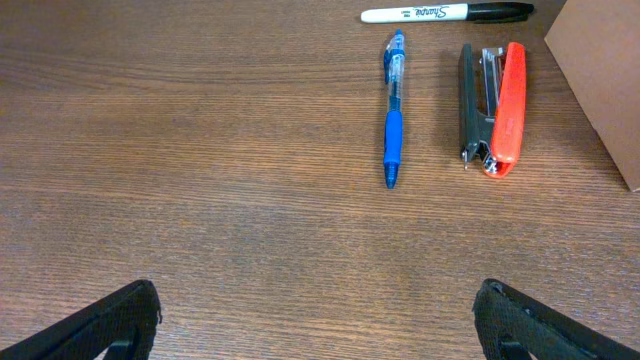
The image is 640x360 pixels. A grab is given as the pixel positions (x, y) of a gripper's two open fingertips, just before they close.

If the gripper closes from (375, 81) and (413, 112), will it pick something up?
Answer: No

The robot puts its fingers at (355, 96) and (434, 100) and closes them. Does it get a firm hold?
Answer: Yes

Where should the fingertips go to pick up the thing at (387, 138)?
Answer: [[373, 102], [415, 103]]

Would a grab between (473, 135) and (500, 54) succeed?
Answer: No

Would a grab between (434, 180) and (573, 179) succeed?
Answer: No

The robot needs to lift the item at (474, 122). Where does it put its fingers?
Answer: [[441, 104], [534, 114]]

